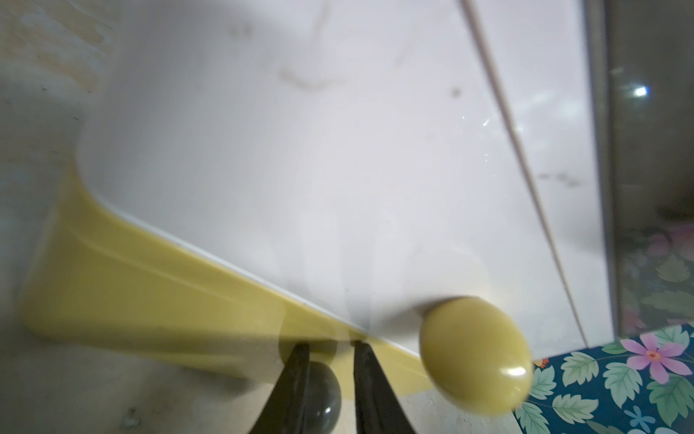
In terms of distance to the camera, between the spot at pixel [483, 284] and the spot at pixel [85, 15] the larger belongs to the spot at pixel [85, 15].
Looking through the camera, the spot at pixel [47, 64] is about 12.4 centimetres away.
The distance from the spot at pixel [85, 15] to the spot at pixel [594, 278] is 28.8 centimetres.
